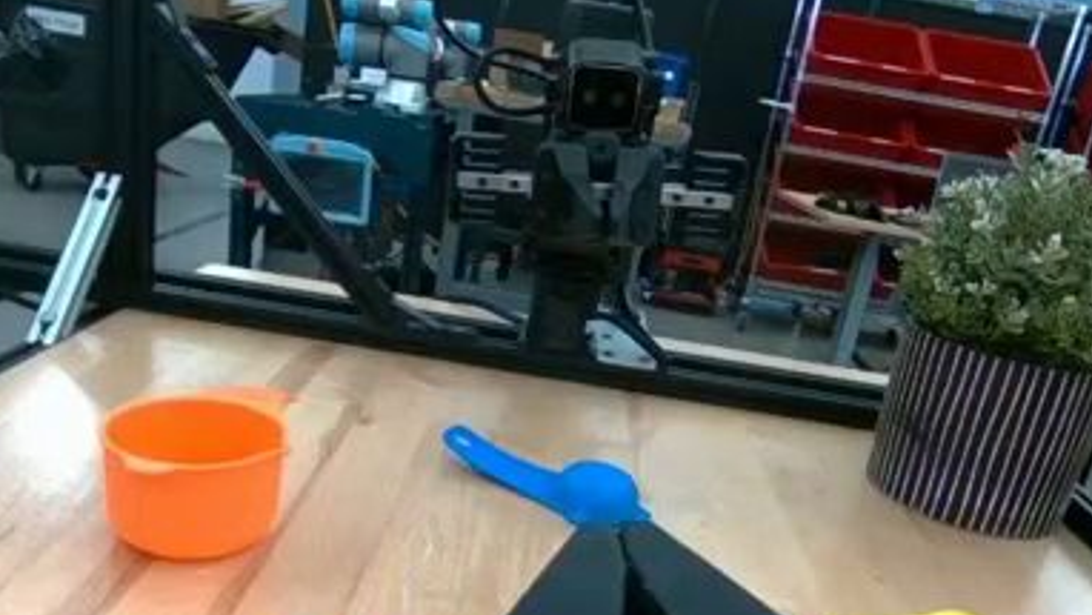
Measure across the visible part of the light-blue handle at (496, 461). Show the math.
Real size ≈ 8.0 cm
Opposite edges: (443, 434), (558, 493)
Size in the image = √((558 - 443)² + (493 - 434)²) = 129 px
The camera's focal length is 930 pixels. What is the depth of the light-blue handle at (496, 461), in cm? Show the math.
Depth = focal length × real size / size in the image = 930 × 8.0 / 129 = 57.7 cm
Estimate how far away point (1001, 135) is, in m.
4.19
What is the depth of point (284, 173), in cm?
70.7
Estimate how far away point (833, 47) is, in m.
4.23
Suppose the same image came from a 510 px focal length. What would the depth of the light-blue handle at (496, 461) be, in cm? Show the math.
Depth = focal length × real size / size in the image = 510 × 8.0 / 129 = 31.6 cm
